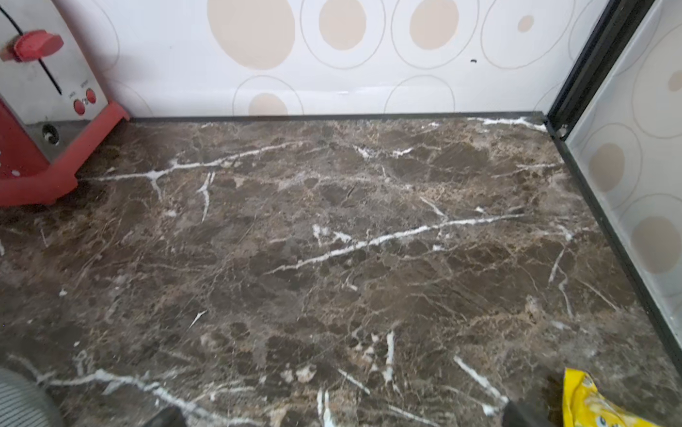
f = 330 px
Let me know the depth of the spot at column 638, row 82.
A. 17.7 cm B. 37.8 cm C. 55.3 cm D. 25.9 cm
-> B
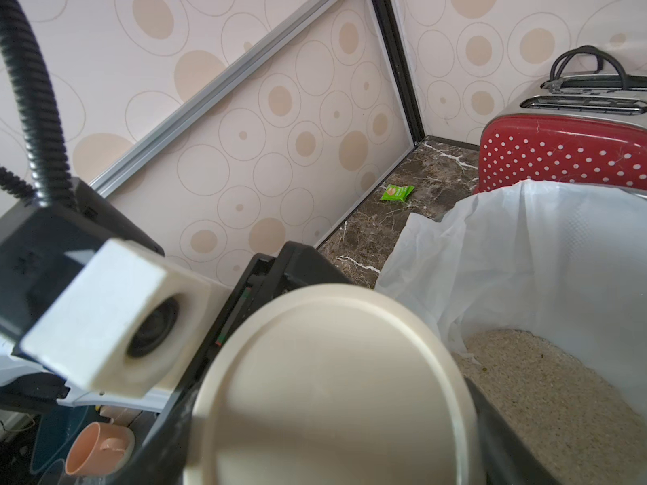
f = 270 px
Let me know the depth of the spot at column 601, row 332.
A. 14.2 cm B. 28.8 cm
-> B
